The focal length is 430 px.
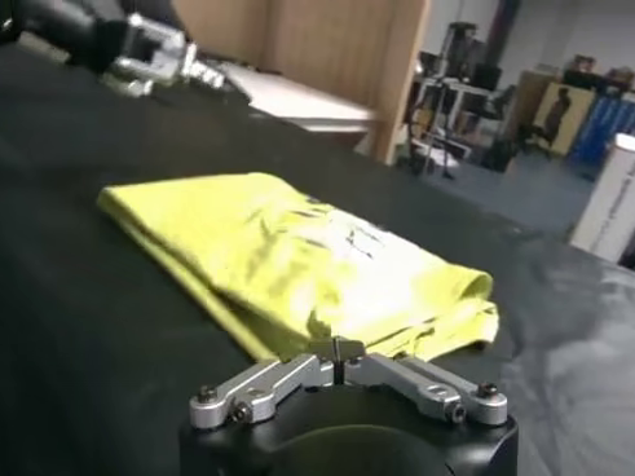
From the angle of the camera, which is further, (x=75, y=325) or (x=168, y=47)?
(x=168, y=47)

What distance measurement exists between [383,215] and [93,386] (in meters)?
0.38

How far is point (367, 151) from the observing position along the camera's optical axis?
143.0 centimetres

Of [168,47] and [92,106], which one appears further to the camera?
[92,106]

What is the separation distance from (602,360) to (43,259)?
1.442 ft

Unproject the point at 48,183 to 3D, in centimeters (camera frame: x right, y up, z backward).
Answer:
(-26.0, 5.3, -40.6)

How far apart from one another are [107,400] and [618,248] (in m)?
1.22

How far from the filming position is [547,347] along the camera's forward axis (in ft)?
1.12

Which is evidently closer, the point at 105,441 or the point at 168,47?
the point at 105,441

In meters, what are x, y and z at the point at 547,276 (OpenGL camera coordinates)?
(0.255, -0.042, -0.472)

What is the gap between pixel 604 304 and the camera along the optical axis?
44.1 centimetres

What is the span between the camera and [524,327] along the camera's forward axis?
36.2cm

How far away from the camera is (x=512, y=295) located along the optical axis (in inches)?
16.20

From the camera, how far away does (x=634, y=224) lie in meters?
1.04

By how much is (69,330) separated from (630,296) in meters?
0.55

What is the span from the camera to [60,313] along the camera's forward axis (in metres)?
0.26

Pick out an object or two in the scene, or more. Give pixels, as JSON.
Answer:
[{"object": "shirt", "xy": [299, 259]}]

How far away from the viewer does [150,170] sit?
48.5 cm
